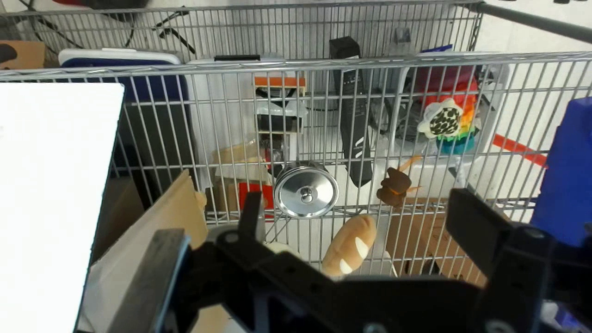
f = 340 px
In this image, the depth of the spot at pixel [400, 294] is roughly 8.9 cm.
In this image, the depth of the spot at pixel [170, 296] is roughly 8.6 cm.
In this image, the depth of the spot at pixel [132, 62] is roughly 81.8 cm.
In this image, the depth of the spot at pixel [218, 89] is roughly 87.6 cm.
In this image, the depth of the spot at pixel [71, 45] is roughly 105.8 cm.
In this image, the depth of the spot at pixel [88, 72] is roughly 45.4 cm.
